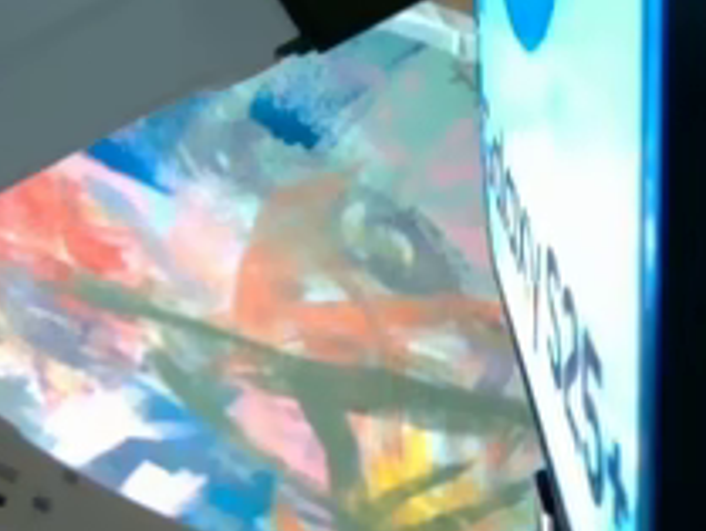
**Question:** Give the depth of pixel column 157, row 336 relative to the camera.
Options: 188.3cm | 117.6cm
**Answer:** 117.6cm

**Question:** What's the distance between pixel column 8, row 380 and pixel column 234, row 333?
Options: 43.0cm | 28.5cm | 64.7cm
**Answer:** 28.5cm

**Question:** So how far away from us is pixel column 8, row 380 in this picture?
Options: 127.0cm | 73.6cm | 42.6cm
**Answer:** 127.0cm

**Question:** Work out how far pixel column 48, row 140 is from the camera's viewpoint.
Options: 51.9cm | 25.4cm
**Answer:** 25.4cm

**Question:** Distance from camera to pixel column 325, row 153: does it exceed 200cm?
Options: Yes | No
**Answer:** No

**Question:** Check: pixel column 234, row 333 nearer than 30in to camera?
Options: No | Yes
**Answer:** No

